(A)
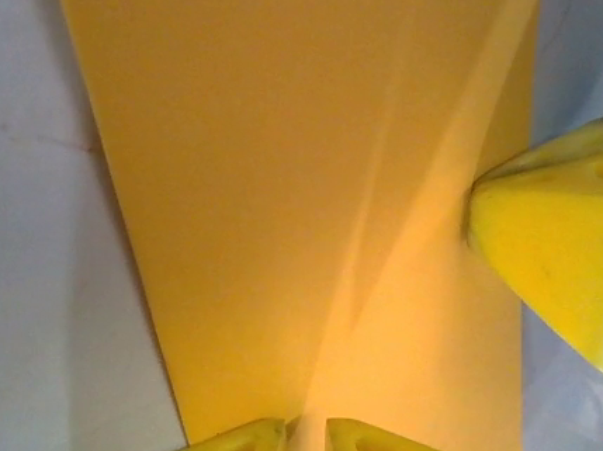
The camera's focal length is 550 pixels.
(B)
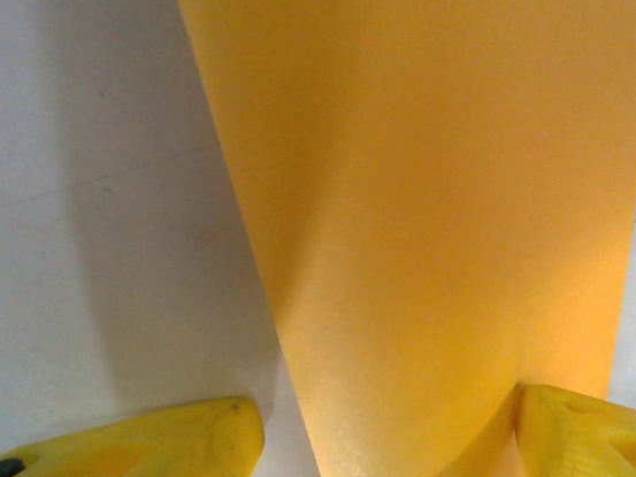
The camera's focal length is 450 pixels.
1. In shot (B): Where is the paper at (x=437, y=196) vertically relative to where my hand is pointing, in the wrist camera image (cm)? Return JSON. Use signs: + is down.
{"down_cm": -4.3}
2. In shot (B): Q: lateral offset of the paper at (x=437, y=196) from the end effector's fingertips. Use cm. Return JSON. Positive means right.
{"right_cm": 1.1}
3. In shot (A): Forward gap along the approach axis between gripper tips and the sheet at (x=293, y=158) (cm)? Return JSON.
{"estimate_cm": 0.6}
